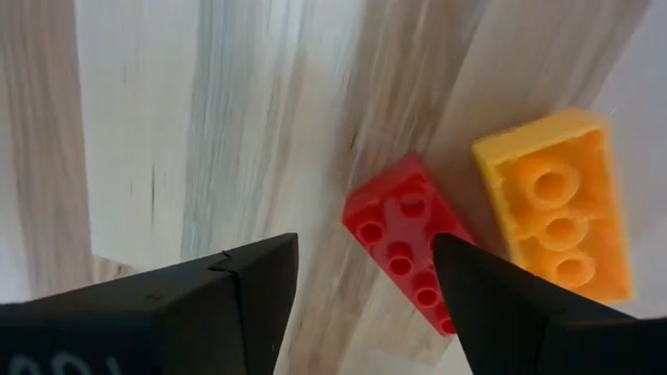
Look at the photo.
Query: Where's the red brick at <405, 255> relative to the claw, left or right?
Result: Right.
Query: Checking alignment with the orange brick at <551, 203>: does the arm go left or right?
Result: Right.
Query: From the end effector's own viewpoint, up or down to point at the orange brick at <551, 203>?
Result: Up.
